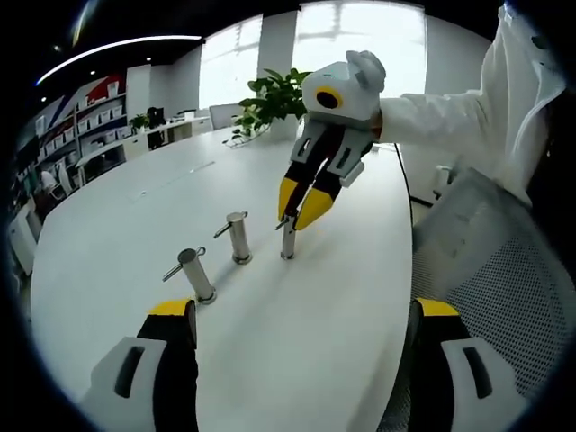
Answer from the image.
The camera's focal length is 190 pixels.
From the lens, the spot at [238, 283] is about 21 cm away.
The distance between the camera and the spot at [397, 318] comes out to 18 cm.
In this photo, of the spot at [192, 240] and the spot at [386, 346], the more distant one is the spot at [192, 240].
